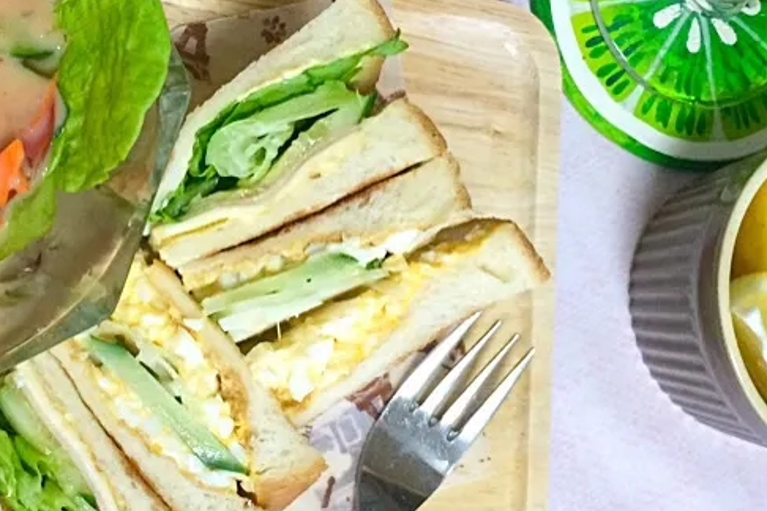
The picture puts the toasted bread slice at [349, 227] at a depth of 505 millimetres.
